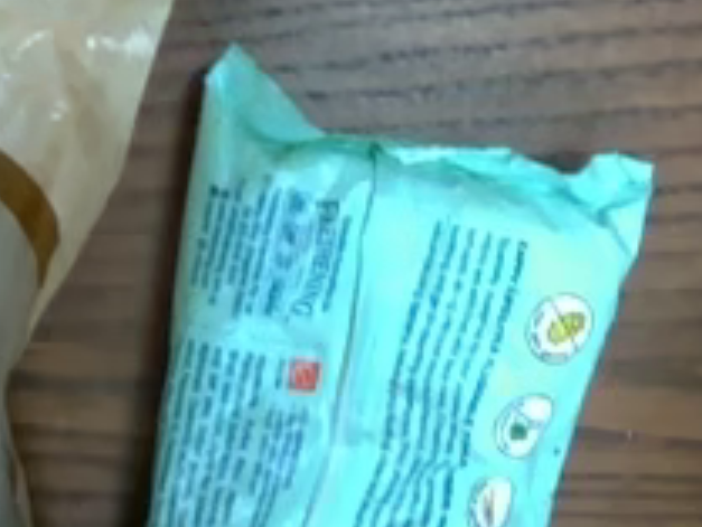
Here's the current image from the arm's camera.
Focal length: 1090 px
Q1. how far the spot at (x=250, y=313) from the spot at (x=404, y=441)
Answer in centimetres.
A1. 3.5 cm

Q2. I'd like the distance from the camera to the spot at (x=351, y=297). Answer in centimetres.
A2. 18.5 cm

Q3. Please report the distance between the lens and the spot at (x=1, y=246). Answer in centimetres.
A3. 17.8 cm

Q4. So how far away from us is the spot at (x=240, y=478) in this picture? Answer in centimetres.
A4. 18.6 cm

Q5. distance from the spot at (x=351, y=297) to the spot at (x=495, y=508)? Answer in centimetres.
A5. 5.1 cm

